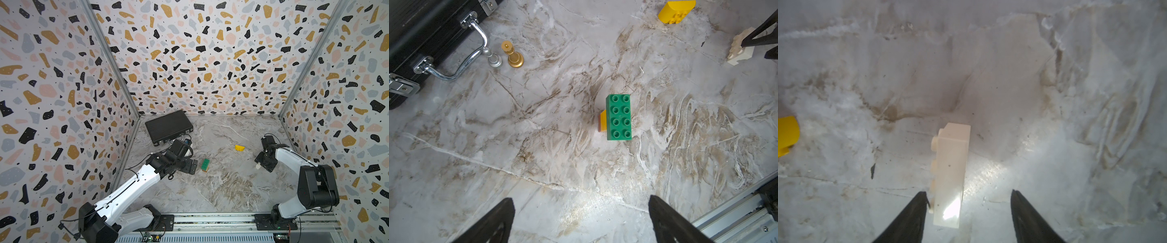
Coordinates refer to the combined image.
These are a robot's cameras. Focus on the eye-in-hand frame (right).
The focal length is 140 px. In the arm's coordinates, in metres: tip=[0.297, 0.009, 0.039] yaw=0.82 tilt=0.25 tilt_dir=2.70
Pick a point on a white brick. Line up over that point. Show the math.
White brick: pixel (949, 174)
Where the gripper would land: (972, 173)
Error right in the image ≈ -0.013 m
Error up in the image ≈ 0.019 m
Image right, in the arm's axes = (cos(yaw), sin(yaw)) = (cos(0.82), sin(0.82)) = (0.682, 0.731)
Image up, in the arm's axes = (-sin(yaw), cos(yaw)) = (-0.731, 0.682)
Move = error right × image right + error up × image up = -0.013 × (0.682, 0.731) + 0.019 × (-0.731, 0.682) = (-0.023, 0.003) m
New position = tip + move = (0.297, 0.009) + (-0.023, 0.003) = (0.274, 0.012) m
Length of the move = √((-0.023)² + 0.003²) = 0.023 m
Lined up to begin with (within 0.02 m)? 0.023 ≥ 0.02, so no
